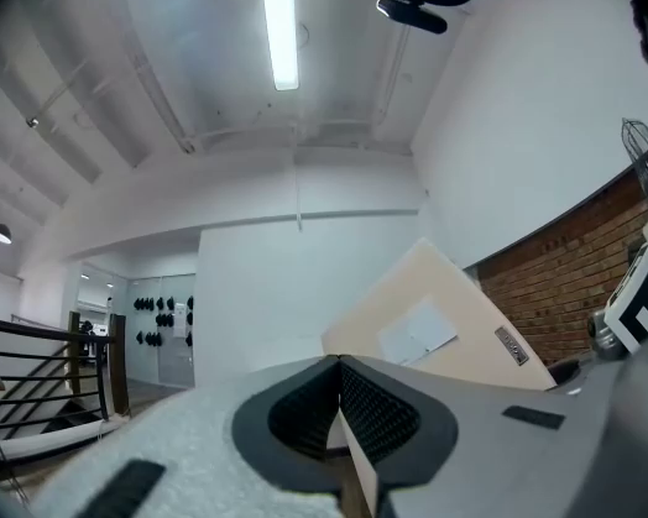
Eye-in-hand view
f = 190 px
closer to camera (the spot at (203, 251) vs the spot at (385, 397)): The spot at (385, 397).
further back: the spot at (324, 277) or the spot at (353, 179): The spot at (353, 179).
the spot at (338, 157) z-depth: 6.9 feet.
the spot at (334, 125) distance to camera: 6.9 feet.
